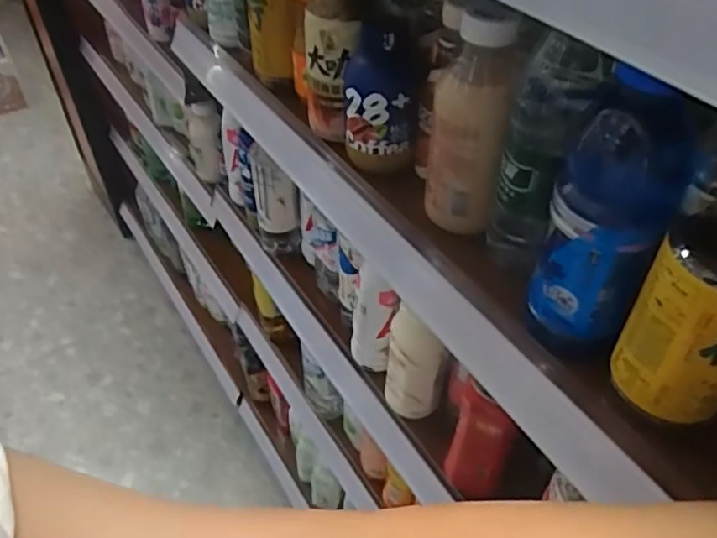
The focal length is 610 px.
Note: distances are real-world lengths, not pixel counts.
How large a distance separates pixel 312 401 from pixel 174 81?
616mm

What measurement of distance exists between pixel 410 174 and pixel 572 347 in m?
0.23

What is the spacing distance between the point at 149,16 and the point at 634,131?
97.0 centimetres

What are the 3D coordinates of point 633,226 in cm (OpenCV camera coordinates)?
(15.4, -2.4, 34.2)

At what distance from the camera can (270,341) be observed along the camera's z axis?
1295 millimetres

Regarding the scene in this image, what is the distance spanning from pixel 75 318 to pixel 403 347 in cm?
175.4

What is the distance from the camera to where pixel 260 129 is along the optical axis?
2.301 feet

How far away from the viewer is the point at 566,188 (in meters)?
0.37

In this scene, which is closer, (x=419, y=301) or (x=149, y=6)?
(x=419, y=301)

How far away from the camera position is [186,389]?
1.82 m

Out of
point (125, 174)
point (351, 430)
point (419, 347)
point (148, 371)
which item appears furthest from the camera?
point (125, 174)

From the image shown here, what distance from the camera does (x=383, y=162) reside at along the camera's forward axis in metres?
0.58

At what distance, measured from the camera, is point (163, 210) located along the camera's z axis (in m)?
1.88

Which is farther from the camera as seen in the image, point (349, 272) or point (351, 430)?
point (351, 430)

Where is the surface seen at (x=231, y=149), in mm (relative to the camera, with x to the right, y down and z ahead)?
(-209, -196, 1003)

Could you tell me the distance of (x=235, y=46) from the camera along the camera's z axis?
2.612 feet

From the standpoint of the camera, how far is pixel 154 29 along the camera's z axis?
42.49 inches

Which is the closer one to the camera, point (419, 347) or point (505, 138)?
point (505, 138)

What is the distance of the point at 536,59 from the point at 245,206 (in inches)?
27.90

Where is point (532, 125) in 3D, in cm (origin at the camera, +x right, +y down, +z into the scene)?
(11.9, -9.8, 41.4)

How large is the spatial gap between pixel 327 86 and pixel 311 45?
41mm

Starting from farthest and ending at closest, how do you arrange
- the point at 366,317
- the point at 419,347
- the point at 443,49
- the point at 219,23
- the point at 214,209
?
the point at 214,209 > the point at 219,23 > the point at 366,317 > the point at 419,347 > the point at 443,49

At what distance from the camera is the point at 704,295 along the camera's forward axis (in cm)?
30.7
